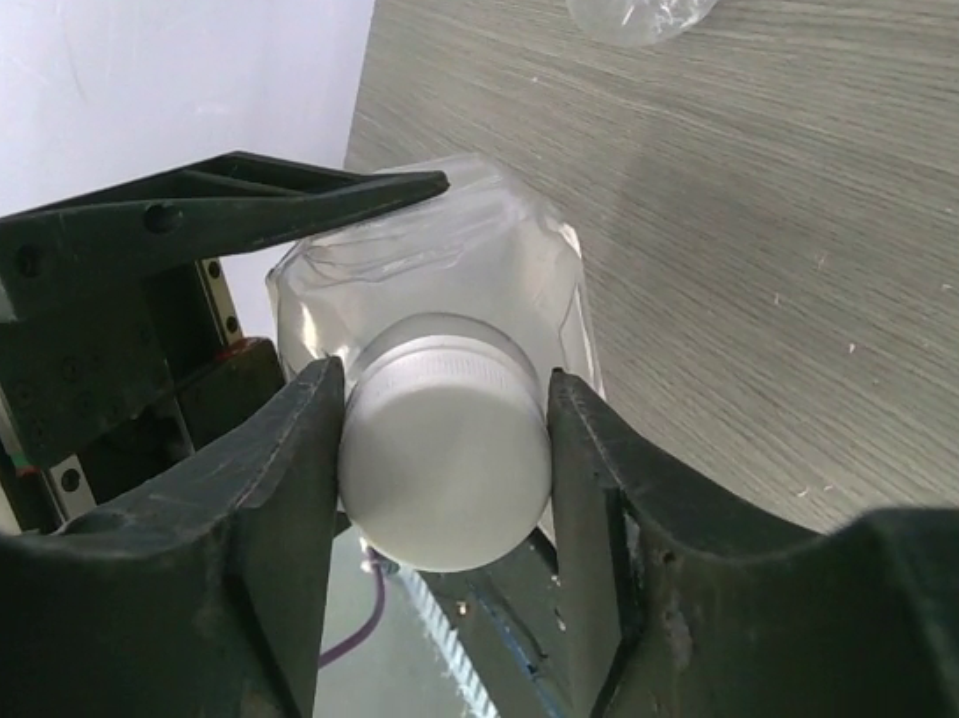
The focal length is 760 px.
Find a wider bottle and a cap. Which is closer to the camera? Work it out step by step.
Wider bottle: pixel (429, 295), depth ≈ 17.0 cm
Cap: pixel (445, 450), depth ≈ 13.1 cm
Comparison: 13.1 < 17.0
Answer: cap
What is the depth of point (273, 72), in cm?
69.3
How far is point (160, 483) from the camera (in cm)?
8.9
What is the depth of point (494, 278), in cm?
17.4
